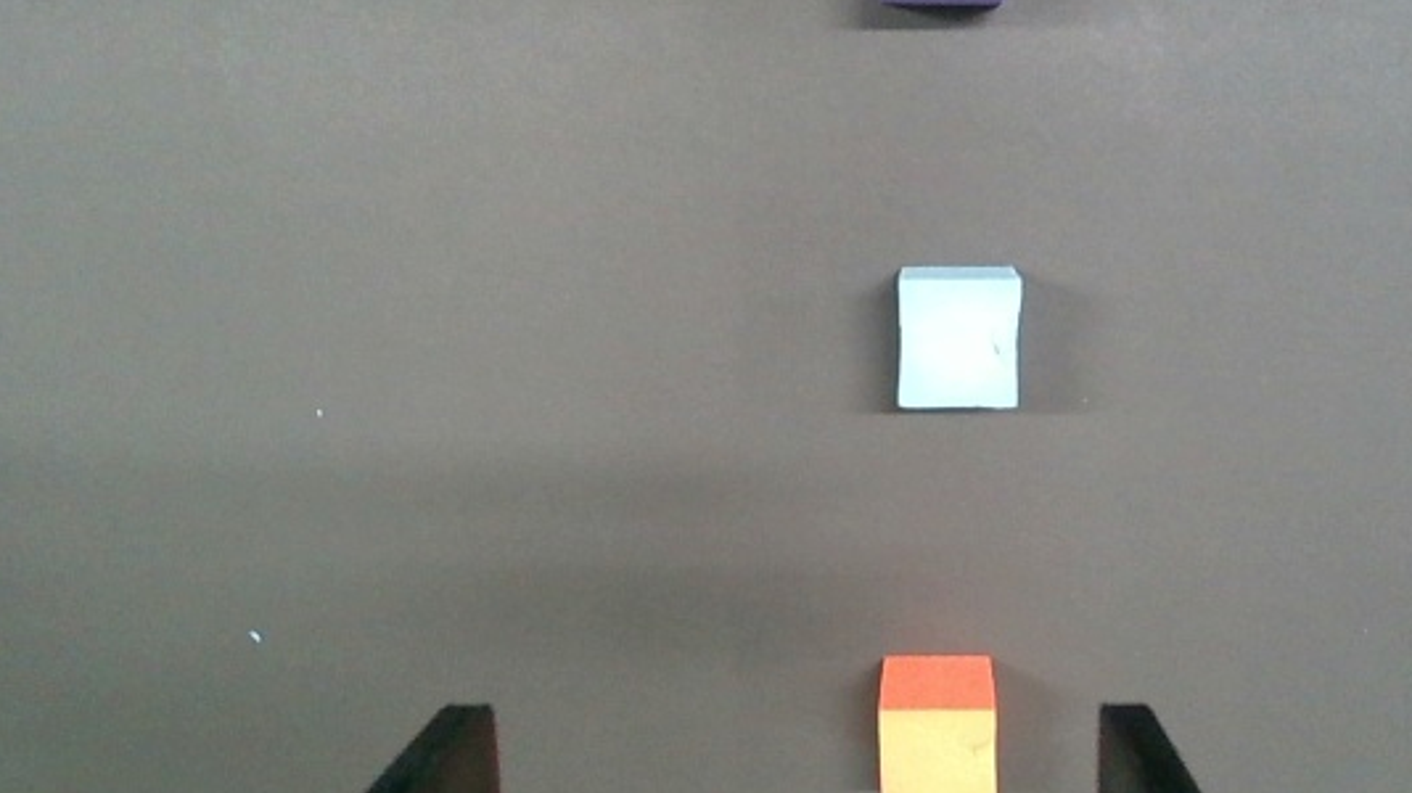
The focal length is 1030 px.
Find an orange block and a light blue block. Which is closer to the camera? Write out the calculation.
Orange block: pixel (934, 699), depth: about 53.2 cm
Light blue block: pixel (958, 310), depth: about 47.7 cm
Depths: 47.7 < 53.2
Closer: light blue block
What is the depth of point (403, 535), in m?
0.590
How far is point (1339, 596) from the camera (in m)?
0.553
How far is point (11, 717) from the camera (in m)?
0.634
